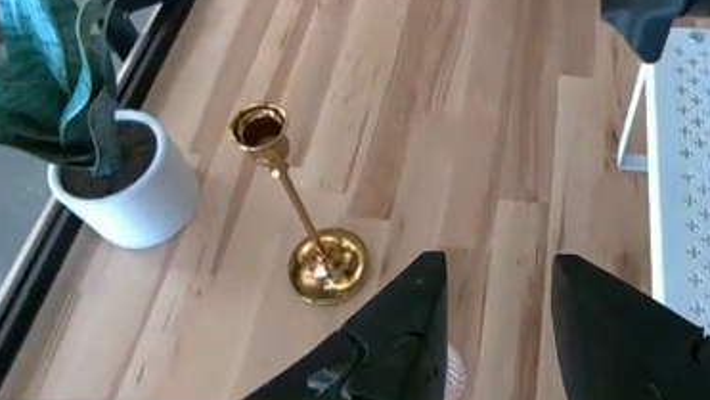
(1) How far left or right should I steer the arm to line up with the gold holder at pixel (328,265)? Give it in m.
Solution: 0.105 meters to the left
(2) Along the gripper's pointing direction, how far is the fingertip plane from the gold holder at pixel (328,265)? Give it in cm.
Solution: About 35.3 centimeters
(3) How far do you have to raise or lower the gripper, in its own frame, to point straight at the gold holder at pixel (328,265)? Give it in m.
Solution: 0.177 meters down
